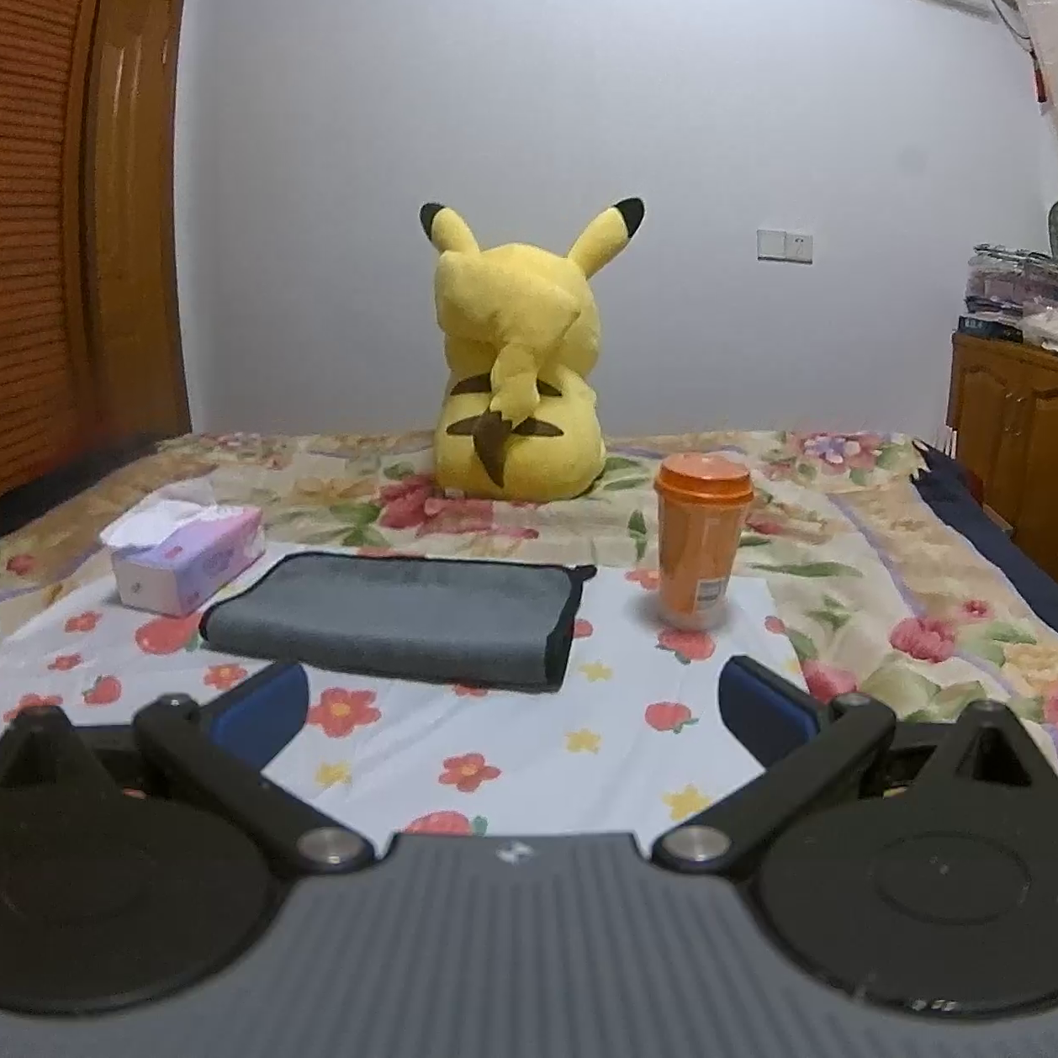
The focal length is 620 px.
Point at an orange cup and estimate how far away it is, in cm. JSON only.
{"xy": [703, 490], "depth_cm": 45.6}
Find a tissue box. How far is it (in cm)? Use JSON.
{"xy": [170, 577], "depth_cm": 49.3}
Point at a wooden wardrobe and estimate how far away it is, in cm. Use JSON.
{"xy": [11, 281], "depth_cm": 70.8}
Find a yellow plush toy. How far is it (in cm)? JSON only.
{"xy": [515, 433], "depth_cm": 79.7}
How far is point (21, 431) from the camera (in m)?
0.777
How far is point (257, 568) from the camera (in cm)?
61.4
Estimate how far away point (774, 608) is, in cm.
54.1
